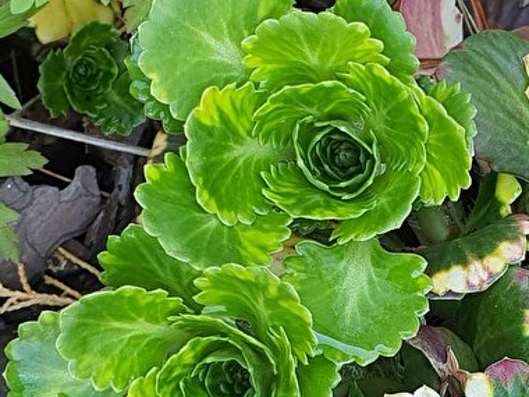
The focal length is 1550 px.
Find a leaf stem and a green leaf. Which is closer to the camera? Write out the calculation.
Leaf stem: at (75, 135), depth ≈ 41.5 cm
Green leaf: at (206, 28), depth ≈ 33.2 cm
Depths: 33.2 < 41.5
Answer: green leaf
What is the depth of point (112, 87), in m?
0.419
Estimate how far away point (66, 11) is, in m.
0.420
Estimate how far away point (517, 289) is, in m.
0.351
